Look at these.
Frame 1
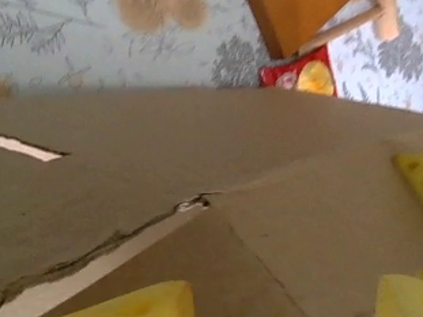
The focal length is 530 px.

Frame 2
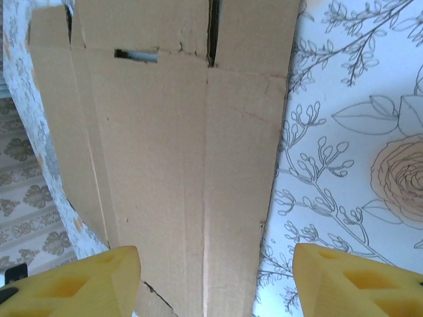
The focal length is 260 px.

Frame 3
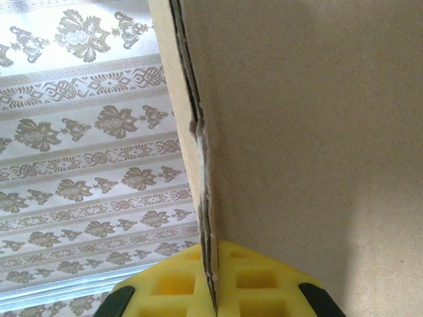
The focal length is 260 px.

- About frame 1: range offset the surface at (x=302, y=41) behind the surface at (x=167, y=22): 82 mm
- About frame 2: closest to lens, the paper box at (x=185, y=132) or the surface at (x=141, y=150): The paper box at (x=185, y=132)
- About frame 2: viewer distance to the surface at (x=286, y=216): 156 mm
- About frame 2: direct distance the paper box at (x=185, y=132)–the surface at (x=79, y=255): 613 mm
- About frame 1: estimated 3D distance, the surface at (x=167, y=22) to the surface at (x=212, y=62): 53 mm
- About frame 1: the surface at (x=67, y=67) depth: 345 mm
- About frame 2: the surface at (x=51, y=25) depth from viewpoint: 330 mm
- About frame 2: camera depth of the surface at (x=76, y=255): 669 mm
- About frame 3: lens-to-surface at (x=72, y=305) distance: 726 mm
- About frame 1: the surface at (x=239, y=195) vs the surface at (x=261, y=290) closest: The surface at (x=261, y=290)
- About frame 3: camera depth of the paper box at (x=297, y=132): 133 mm
